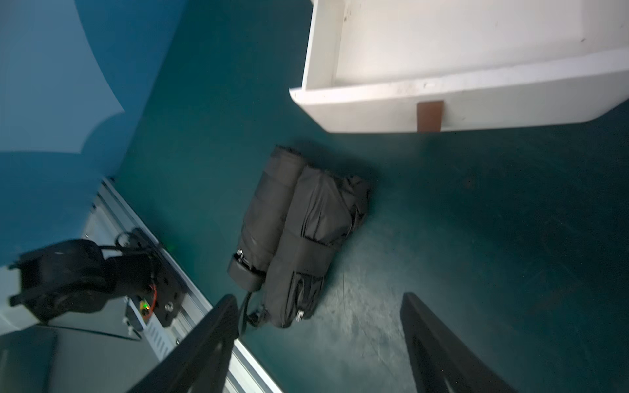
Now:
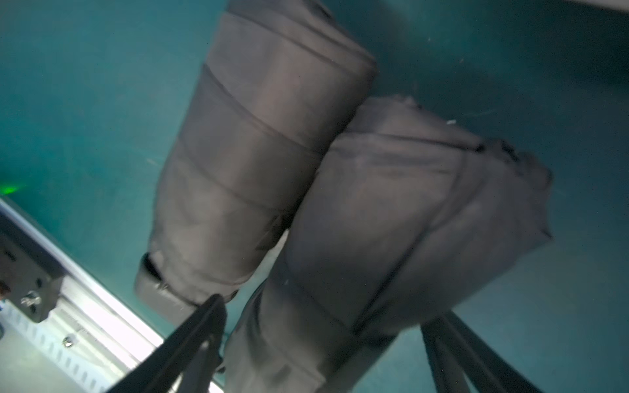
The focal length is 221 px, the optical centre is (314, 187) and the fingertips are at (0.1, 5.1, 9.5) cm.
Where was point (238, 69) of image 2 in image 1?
[272, 169]
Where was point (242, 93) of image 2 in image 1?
[273, 175]
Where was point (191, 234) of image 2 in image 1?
[258, 228]
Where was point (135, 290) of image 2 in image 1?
[229, 272]
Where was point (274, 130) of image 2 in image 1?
[282, 183]
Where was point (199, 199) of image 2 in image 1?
[258, 209]
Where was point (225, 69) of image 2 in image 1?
[269, 170]
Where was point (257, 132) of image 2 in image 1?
[278, 185]
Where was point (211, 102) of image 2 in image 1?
[265, 180]
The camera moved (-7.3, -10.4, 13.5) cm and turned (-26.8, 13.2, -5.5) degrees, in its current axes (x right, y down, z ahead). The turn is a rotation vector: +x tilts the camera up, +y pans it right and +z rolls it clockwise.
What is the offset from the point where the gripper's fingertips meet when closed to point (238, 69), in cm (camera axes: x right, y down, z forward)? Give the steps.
Same point in image 1: (272, 169)
Lens distortion: small
With the camera's turn undone = (272, 169) rotated by (26.8, -13.2, 5.5) degrees = (210, 36)
Shift in y = 36 - 69 = -33 px
Pixels from centre = 36 - 187 = -151 px
Depth = (focal length · move down - pixels from centre · move ahead) / shift = (221 · (-10.4) - (-151) · 13.5) / (-33) = (-2298.4 - (-2038.5)) / (-33) = -259.9 / (-33) = 7.9 cm
Right of the camera ≈ -2.7 cm
Down from the camera ≈ -3.9 cm
Offset = (right, down, depth) - fingertips = (-2.7, -3.9, 7.9) - (0.1, 5.1, 9.5) = (-2.8, -9.0, -1.6) cm
Between the fingers? no
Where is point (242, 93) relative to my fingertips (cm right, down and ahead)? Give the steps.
Same point in image 1: (273, 175)
Lens distortion: small
With the camera's turn undone = (273, 175) rotated by (26.8, -13.2, 5.5) degrees = (212, 45)
Shift in y = 45 - 93 = -48 px
Pixels from centre = 45 - 187 = -142 px
Depth = (focal length · move down - pixels from centre · move ahead) / shift = (221 · (-10.4) - (-142) · 13.5) / (-48) = (-2298.4 - (-1917)) / (-48) = -381.4 / (-48) = 7.9 cm
Right of the camera ≈ -2.6 cm
Down from the camera ≈ -3.1 cm
Offset = (right, down, depth) - fingertips = (-2.6, -3.1, 7.9) - (0.1, 5.1, 9.5) = (-2.7, -8.2, -1.6) cm
Between the fingers? no
